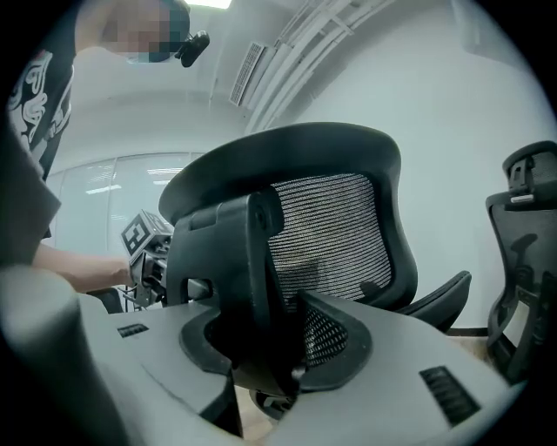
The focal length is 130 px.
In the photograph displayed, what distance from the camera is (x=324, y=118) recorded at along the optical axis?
4.090ft

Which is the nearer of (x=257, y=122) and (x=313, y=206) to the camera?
(x=313, y=206)

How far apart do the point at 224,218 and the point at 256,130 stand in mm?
2312

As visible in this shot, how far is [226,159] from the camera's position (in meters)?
0.10

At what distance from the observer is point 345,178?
116 mm

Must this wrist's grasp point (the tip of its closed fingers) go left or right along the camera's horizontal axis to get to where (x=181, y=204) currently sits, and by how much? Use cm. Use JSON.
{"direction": "left", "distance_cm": 8.7}

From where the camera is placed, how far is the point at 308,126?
8.8cm

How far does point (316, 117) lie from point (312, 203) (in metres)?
1.80

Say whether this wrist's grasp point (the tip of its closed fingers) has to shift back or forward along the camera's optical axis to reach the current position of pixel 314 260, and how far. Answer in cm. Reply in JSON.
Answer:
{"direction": "forward", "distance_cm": 2.2}

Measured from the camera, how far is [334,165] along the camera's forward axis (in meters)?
0.10

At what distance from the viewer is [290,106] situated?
169.4 cm

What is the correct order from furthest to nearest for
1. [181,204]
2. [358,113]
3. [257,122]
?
[257,122], [358,113], [181,204]

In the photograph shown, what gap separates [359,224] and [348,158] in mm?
68

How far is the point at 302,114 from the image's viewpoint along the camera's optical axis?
4.978 feet

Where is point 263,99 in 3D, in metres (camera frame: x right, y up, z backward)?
(-0.200, 1.564, -1.324)

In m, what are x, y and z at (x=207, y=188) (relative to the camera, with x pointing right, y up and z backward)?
(-0.062, 0.029, -0.105)

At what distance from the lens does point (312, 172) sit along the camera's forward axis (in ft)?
0.35

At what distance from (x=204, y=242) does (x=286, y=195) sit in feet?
0.26

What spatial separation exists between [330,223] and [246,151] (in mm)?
100

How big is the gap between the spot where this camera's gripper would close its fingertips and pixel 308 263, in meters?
0.04

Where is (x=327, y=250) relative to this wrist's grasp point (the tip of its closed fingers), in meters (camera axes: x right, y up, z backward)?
(0.057, 0.023, -0.021)

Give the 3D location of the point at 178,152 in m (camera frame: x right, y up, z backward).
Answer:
(-1.366, 0.948, -1.414)

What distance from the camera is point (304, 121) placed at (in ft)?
4.96

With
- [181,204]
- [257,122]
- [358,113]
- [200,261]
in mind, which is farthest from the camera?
[257,122]

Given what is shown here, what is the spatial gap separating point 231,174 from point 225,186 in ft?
0.04

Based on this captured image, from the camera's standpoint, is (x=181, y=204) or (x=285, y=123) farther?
(x=285, y=123)
